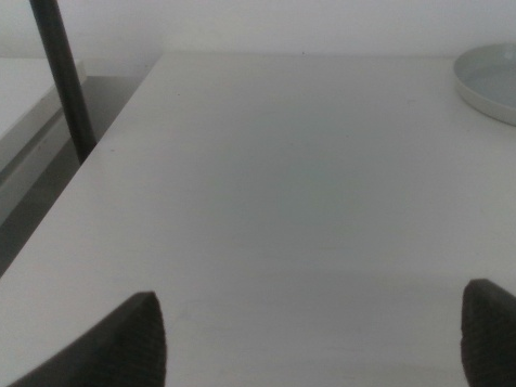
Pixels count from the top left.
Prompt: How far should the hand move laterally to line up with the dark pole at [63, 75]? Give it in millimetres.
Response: Maybe 192 millimetres to the left.

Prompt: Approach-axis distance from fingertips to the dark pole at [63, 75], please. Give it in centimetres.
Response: 30.3 centimetres in the pointing direction.

